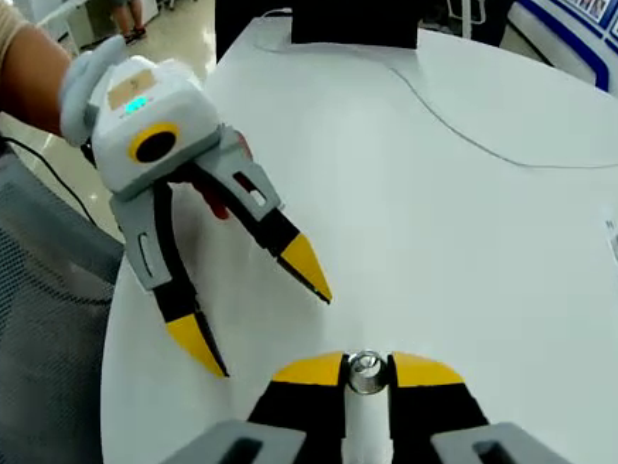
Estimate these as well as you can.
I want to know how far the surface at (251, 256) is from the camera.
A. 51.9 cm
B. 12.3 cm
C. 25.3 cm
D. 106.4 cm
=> C
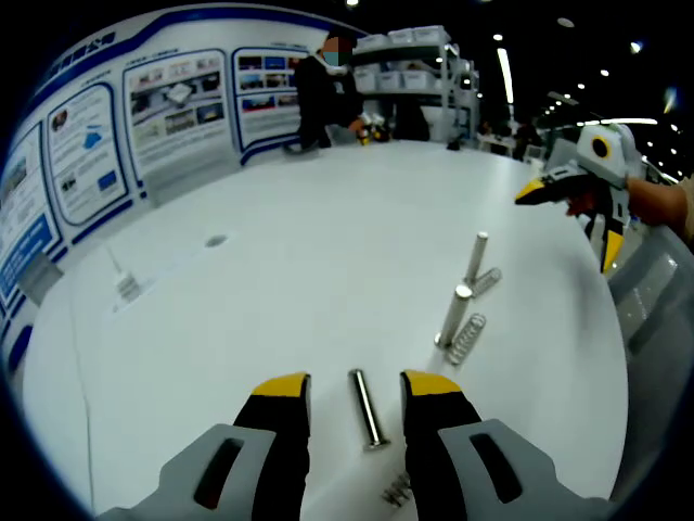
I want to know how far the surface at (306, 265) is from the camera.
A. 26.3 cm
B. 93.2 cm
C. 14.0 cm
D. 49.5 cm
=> A
